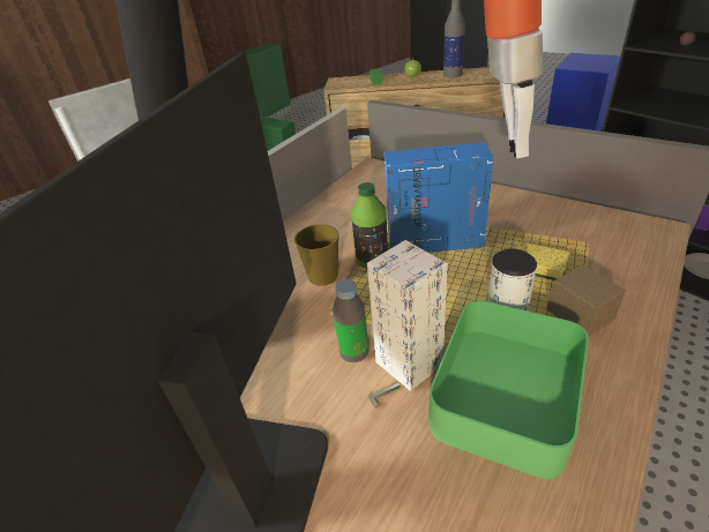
How far does the bottle at pixel (350, 322) lie from the point of view of this shot, in cm? Roughly is fine. Format: JSON -> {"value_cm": 69}
How far does the point at (359, 211) lie from the point of view of this shot, in cm? Roughly is fine. Format: JSON -> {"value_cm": 85}
How far does the cup at pixel (319, 259) lie from the point of view of this shot, in cm? Roughly is fine. Format: JSON -> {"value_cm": 84}
How far does the point at (203, 496) lie from the point of view of this shot, in cm? Roughly is fine. Format: JSON -> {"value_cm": 59}
How far does the box at pixel (586, 299) lie from the point of view of this shot, in cm? Roughly is fine. Format: JSON -> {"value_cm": 72}
